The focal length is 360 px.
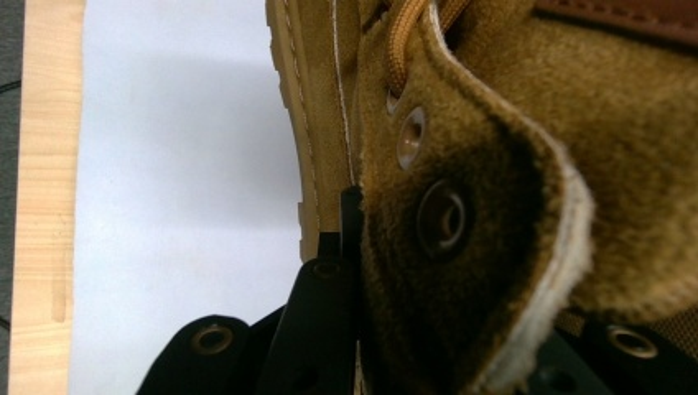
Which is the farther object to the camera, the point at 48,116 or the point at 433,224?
the point at 48,116

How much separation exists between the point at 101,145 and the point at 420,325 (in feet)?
1.068

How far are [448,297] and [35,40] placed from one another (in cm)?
39.4

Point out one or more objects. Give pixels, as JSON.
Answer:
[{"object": "suede collar", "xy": [509, 165]}]

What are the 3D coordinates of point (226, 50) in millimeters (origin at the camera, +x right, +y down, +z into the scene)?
(-111, -134, 323)

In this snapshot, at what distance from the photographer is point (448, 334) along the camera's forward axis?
6.0 centimetres

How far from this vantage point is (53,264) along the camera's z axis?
0.295 metres

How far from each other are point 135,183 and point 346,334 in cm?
29.9

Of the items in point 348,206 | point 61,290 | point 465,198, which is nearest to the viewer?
point 465,198

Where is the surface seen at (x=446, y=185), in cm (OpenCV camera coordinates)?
(1.8, -0.2, 6.5)

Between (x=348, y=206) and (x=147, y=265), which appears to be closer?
(x=348, y=206)

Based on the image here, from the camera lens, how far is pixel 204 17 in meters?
0.319

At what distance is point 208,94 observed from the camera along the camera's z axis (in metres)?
0.318

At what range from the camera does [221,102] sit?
0.321 m

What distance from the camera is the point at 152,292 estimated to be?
303 millimetres

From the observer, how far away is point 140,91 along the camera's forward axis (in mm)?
304

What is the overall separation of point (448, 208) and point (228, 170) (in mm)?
288

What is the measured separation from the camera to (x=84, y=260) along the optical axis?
0.954 ft
